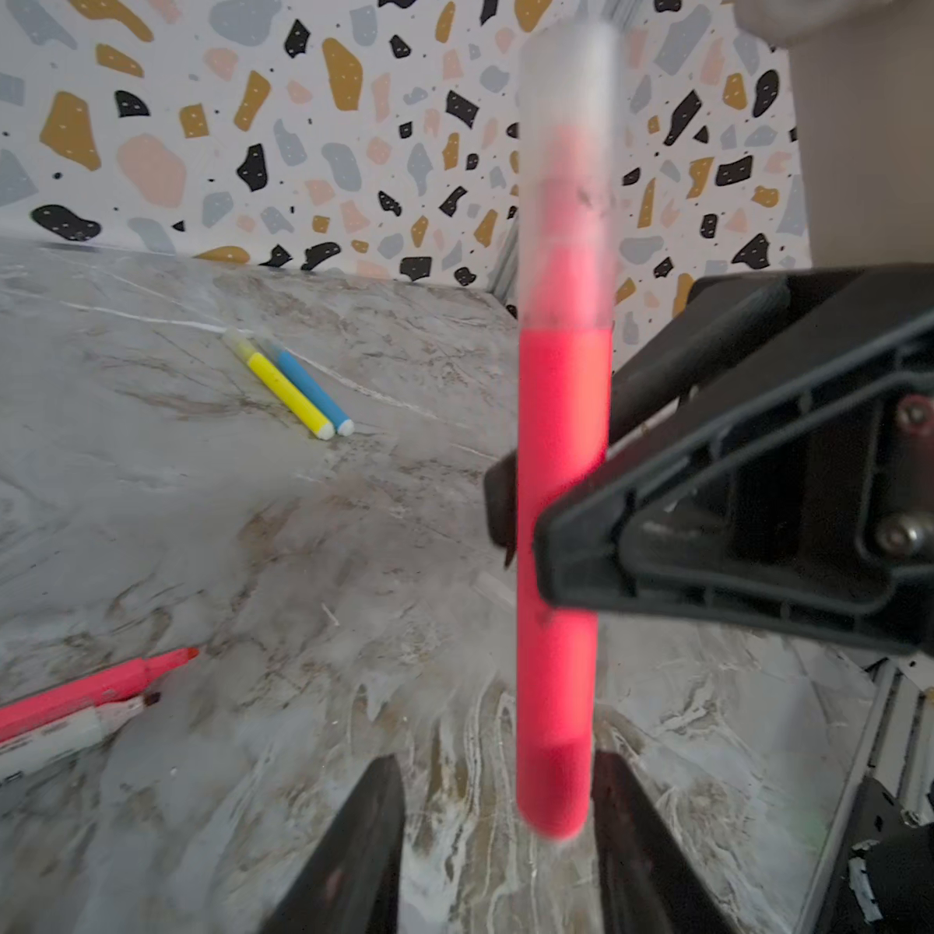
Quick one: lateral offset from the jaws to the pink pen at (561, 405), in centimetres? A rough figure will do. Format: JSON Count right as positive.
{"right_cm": 1}

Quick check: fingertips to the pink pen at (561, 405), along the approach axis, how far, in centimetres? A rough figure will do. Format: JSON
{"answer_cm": 2}

